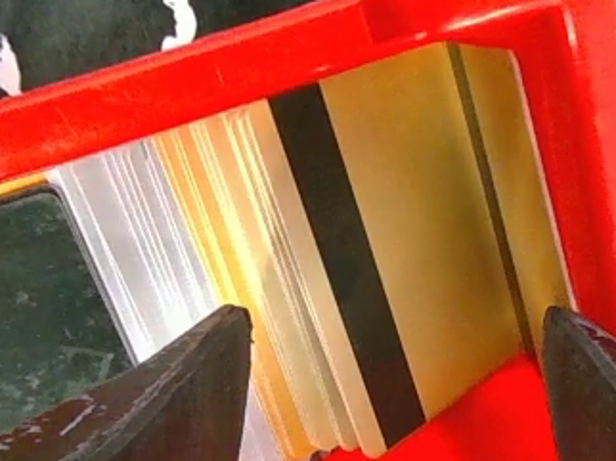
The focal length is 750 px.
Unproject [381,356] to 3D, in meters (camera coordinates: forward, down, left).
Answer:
(0.165, 0.028, -0.016)

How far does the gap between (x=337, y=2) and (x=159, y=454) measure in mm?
64

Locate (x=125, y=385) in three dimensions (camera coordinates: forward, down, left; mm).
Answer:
(107, 21, 25)

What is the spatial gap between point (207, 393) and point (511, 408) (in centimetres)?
8.7

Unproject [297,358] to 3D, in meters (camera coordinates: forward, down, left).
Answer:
(0.163, 0.028, 0.002)

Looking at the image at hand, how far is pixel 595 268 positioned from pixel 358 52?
0.053 metres

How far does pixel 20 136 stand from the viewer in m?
0.105

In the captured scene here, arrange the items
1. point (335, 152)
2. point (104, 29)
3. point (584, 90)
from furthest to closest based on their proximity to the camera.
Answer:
point (104, 29) → point (335, 152) → point (584, 90)

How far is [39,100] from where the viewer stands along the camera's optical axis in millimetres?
104

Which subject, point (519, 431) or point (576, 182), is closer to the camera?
point (576, 182)

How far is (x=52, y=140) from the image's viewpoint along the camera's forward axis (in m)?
0.106

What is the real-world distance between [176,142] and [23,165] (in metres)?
0.048

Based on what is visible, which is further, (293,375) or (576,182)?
(293,375)

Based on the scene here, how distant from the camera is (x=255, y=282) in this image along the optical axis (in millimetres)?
157

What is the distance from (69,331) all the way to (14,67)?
2.42 inches

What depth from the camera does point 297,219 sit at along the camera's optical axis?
0.493 feet

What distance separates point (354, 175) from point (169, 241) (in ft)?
0.132

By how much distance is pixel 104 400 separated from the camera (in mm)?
101

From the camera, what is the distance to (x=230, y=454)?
0.133 m

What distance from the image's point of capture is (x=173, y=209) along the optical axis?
15.5 centimetres

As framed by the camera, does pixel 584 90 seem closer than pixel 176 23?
Yes

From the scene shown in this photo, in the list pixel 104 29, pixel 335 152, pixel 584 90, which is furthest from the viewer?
pixel 104 29

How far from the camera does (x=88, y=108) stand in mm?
105
